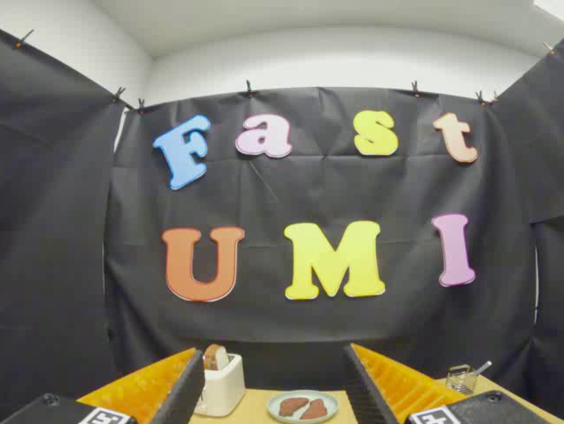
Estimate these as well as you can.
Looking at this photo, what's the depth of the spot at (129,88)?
1745 millimeters

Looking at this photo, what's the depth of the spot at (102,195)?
982 millimeters

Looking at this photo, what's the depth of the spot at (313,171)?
1032 millimeters

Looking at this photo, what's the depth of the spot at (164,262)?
968 millimeters

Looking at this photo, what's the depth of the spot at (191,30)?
1781 millimeters

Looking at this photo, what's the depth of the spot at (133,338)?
870 millimeters

